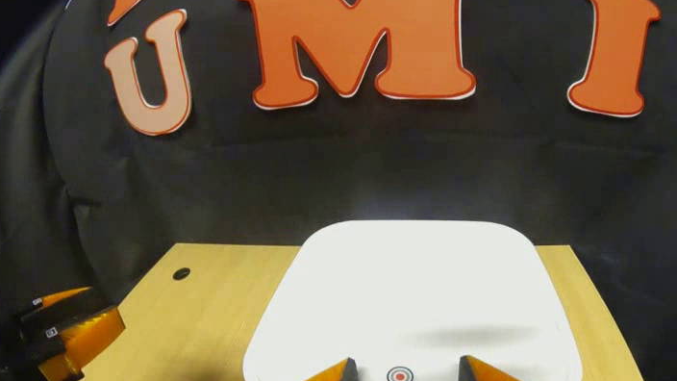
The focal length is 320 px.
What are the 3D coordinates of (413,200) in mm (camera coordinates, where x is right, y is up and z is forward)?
(127, -18, 509)

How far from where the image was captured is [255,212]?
2.061 ft

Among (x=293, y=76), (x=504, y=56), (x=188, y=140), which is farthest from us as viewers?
(x=188, y=140)

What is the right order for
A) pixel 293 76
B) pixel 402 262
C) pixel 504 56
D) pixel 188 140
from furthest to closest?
1. pixel 188 140
2. pixel 293 76
3. pixel 504 56
4. pixel 402 262

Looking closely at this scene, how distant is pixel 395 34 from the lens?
0.352 meters

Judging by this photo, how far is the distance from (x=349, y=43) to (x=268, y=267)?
524mm

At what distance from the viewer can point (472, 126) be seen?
0.409m

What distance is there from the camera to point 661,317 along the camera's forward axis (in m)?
0.345

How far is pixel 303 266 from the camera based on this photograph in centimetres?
24.5

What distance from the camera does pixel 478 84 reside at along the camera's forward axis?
1.214 feet

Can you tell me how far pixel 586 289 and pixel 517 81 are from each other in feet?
1.559

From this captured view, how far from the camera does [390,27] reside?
348 mm

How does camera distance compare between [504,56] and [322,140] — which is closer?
[504,56]

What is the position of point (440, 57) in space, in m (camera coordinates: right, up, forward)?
(0.122, 0.205, 0.357)

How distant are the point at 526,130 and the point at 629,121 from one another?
19.1cm

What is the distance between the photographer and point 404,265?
0.232 meters

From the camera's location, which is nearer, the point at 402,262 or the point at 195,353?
the point at 402,262

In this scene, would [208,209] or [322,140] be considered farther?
[208,209]

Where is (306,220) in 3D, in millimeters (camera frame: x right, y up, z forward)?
(-64, -66, 606)

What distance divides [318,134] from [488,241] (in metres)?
0.324

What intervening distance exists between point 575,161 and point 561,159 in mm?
28

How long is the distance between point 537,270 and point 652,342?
27.25 inches

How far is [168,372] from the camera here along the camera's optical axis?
42.8cm
